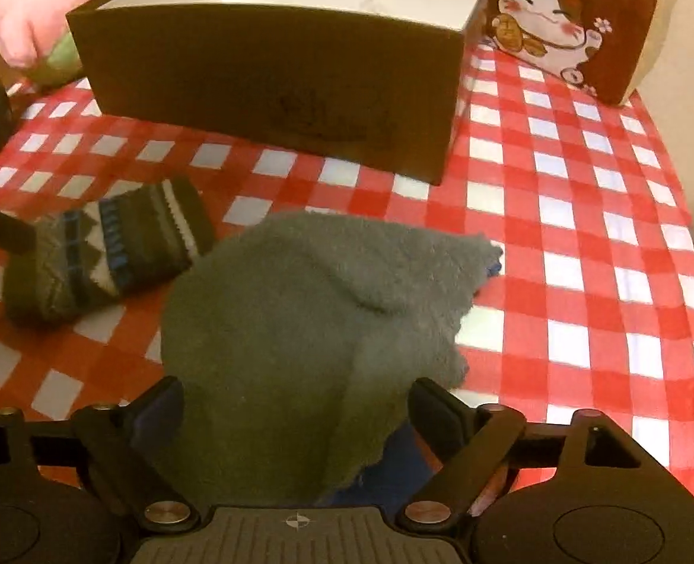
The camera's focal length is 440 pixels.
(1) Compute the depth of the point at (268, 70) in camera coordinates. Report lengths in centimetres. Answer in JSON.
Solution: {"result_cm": 28}
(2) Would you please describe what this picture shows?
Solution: A gripper is positioned over a crumpled grey cloth on a red-and-white checked tablecloth, with a patterned knitted item to the left and a brown box behind.
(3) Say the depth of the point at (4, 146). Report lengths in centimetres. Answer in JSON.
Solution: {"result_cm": 36}
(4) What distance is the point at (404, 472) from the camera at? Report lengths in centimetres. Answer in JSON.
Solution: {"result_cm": 17}
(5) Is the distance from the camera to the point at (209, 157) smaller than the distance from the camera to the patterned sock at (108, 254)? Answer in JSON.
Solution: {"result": false}
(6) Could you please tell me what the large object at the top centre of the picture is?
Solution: A brown cardboard box
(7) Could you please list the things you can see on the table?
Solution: Grey cloth, patterned knitted item, brown box, bag with a cartoon cat, something pink and green
